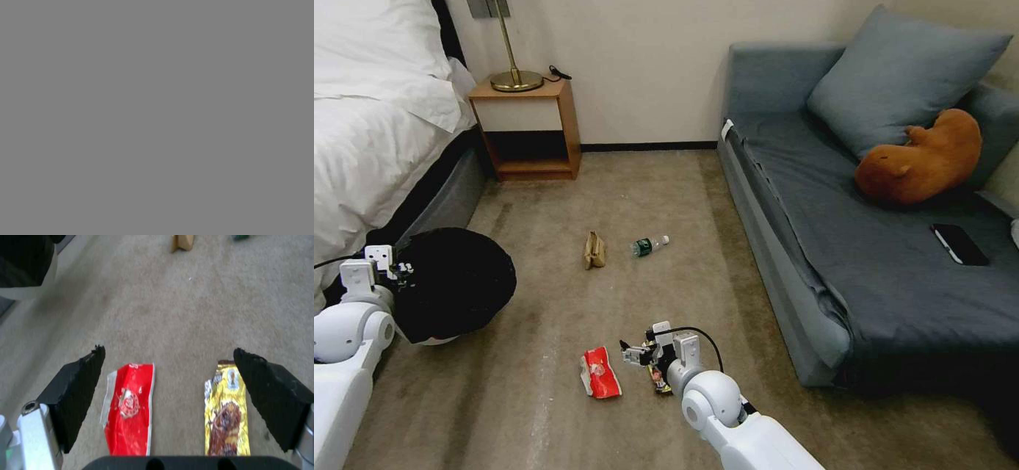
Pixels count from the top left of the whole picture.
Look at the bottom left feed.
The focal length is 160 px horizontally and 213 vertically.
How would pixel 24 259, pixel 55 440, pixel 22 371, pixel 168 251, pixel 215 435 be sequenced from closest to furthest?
1. pixel 55 440
2. pixel 215 435
3. pixel 24 259
4. pixel 22 371
5. pixel 168 251

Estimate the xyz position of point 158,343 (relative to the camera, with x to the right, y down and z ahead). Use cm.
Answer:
(0.2, -2.1, 40.8)

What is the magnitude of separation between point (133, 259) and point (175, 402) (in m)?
0.46

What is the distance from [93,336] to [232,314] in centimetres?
38.5

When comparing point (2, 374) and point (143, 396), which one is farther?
point (2, 374)

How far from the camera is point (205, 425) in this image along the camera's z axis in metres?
0.29

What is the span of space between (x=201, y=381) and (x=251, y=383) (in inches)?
9.42

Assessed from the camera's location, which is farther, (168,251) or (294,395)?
(168,251)

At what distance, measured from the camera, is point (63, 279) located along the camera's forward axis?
0.66 meters

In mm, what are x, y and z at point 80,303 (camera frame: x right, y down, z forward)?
(-272, -135, 559)

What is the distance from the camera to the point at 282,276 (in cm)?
41.1

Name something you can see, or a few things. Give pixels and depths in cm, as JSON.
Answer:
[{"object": "yellow-brown wrapper", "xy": [227, 411], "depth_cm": 29.1}, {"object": "red wrapper", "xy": [131, 408], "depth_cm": 30.4}]

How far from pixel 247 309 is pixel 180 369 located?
0.669 ft

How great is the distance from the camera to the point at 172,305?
45.3cm

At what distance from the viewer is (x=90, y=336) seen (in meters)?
0.47

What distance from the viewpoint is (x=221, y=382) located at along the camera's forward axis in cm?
31.3

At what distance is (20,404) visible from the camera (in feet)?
1.39

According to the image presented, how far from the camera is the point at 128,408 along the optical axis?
0.30m
